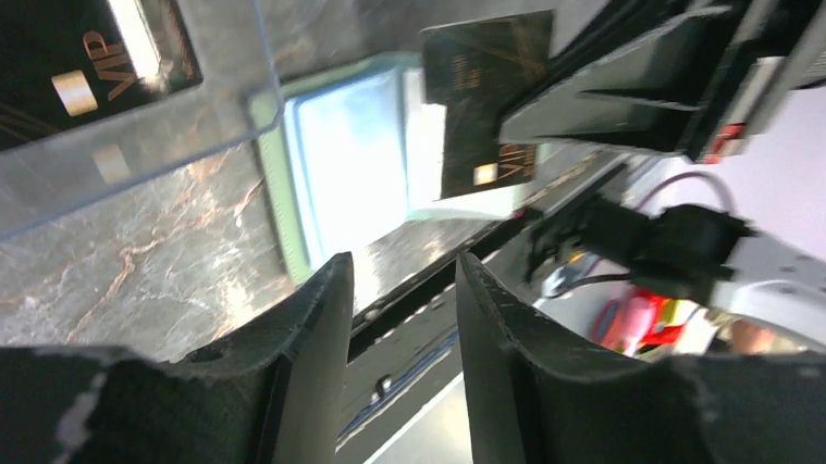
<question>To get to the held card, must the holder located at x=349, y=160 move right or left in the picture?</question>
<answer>right</answer>
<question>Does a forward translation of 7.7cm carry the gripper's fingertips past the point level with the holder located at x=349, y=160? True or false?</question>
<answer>false</answer>
